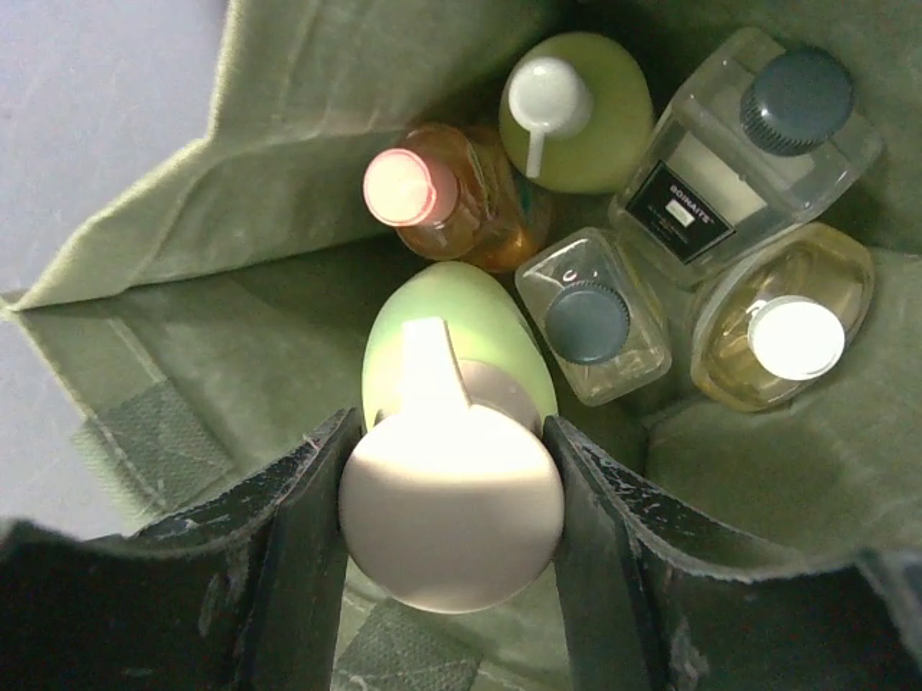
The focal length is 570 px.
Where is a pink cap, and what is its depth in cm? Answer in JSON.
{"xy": [411, 190], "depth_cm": 22.9}
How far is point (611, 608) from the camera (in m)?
0.073
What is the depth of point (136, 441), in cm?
15.0
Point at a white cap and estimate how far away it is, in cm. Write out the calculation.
Location: (549, 97)
Edge pixels: (517, 122), (593, 103)
Size in pixels = sqrt((593 - 517)**2 + (122 - 103)**2) = 78 px
Actual size ~ 3.5 cm
Distance from the camera = focal length * actual size / size in pixels = 570 * 3.5 / 78 = 25.6 cm
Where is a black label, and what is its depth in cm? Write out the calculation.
Location: (667, 205)
Edge pixels: (643, 184), (709, 248)
Size in pixels = sqrt((709 - 643)**2 + (248 - 184)**2) = 92 px
Actual size ~ 4.9 cm
Distance from the camera = focal length * actual size / size in pixels = 570 * 4.9 / 92 = 30.4 cm
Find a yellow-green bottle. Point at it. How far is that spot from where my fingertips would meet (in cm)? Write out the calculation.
Where the fingertips would meet: pixel (464, 420), depth ~ 14.9 cm
Yellow-green bottle: pixel (578, 108), depth ~ 24.2 cm
Ahead = object depth - fingertip depth = 24.2 - 14.9 = 9.3 cm
Right of the fingertips ~ 5.0 cm
Down from the fingertips ~ -12.2 cm
Distance = sqrt(ahead**2 + right**2 + down**2) = sqrt(9.3**2 + 5.0**2 + (-12.2)**2) = 16.1 cm
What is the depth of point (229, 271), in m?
0.210
